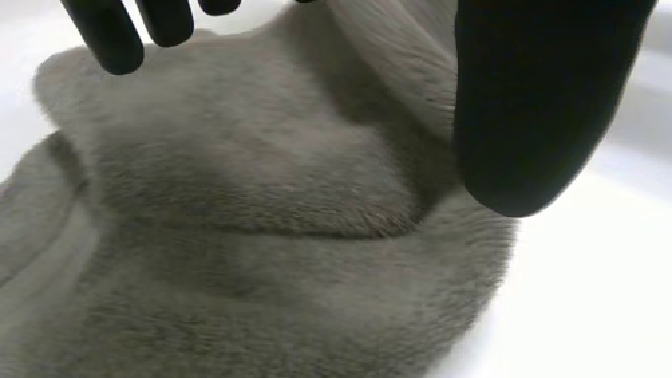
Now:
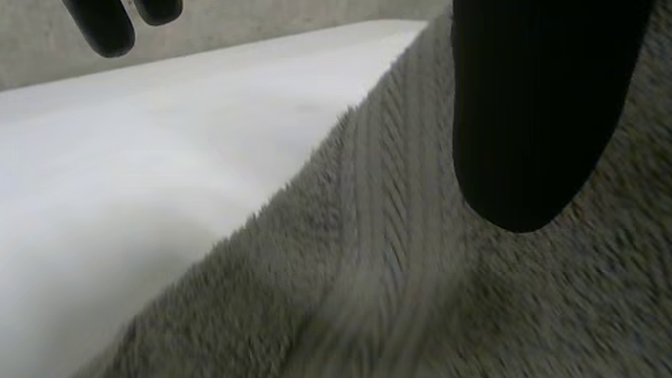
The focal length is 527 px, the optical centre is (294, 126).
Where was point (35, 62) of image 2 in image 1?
out of view
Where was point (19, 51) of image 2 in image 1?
out of view
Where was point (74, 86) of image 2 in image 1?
out of view
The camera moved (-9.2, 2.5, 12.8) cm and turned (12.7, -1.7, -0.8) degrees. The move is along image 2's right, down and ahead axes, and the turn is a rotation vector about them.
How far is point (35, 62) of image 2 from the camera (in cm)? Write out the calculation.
Match in image 1: out of view, so can't triangulate
Depth ≈ 59.2 cm
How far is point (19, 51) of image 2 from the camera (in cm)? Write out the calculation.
Match in image 1: out of view, so can't triangulate
Depth ≈ 58.1 cm
